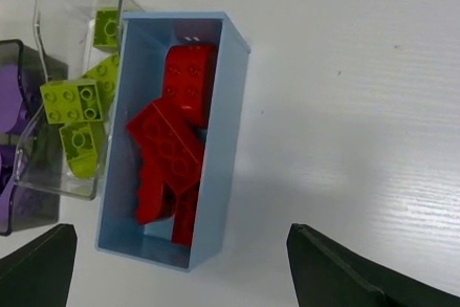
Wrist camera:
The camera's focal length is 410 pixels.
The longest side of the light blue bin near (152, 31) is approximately 17 centimeters.
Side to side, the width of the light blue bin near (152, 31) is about 9 centimeters.
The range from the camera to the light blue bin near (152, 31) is 30 centimeters.
